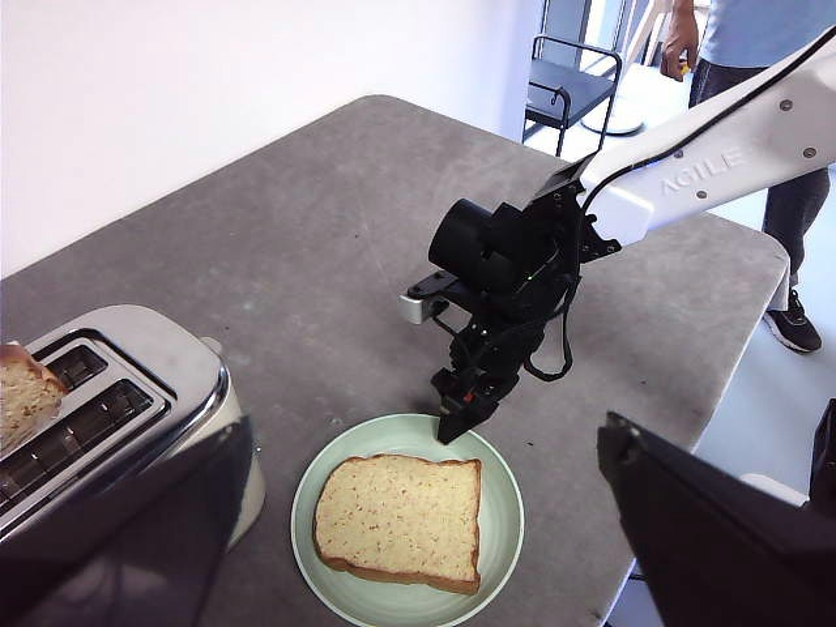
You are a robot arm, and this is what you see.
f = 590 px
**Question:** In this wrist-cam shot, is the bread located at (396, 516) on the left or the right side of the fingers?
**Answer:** left

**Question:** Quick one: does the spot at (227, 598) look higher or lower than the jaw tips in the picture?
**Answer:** lower

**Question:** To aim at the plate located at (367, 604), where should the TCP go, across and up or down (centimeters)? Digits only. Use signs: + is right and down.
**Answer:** -4.8, 31.3

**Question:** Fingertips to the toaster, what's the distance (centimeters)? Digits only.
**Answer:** 34.4

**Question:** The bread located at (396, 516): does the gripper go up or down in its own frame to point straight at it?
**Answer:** down

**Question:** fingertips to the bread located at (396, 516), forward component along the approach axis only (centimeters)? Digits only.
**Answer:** 30.9

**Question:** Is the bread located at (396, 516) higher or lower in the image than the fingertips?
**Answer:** lower

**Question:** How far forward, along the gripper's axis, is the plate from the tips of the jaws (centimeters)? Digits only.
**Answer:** 25.1

